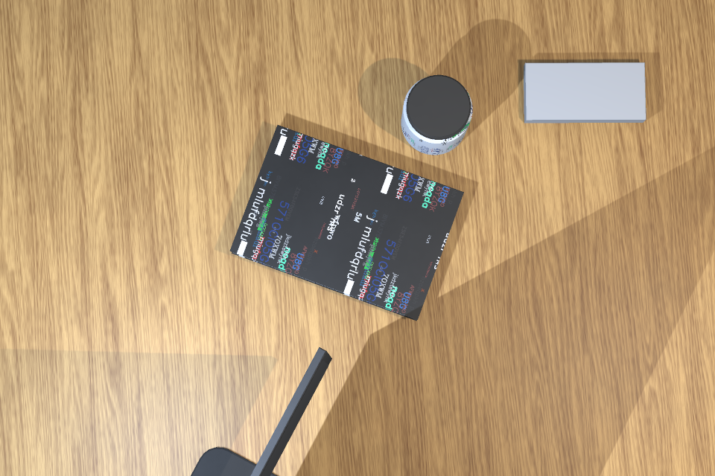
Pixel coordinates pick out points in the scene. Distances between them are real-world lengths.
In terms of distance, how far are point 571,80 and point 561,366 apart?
0.359m

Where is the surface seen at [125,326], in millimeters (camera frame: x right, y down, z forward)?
(-290, 111, 1835)

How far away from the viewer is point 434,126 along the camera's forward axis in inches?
68.84

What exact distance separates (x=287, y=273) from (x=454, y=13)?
39.6 cm

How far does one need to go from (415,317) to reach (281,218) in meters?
0.207

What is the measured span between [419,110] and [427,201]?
12.8cm

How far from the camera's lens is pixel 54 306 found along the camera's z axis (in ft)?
6.029

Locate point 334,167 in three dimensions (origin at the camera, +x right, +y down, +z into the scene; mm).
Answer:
(-28, -87, 1825)

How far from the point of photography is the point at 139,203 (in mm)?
1851

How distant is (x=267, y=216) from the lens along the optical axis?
181.8 centimetres

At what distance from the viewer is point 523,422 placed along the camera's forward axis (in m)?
1.823

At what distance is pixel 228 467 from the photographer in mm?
1807

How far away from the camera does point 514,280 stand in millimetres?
1841

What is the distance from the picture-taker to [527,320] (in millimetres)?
1836

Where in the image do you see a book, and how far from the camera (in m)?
[346, 222], 1.818 m
